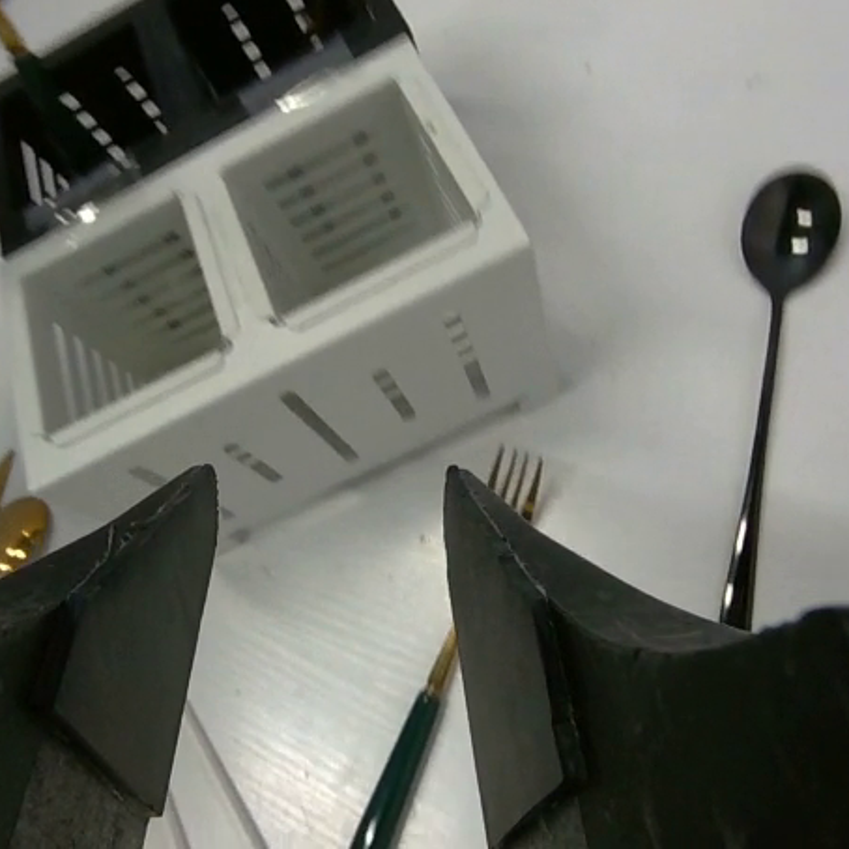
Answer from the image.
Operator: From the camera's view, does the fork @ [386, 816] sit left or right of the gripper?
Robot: right
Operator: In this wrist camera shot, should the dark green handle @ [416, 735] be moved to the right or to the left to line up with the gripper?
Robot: left
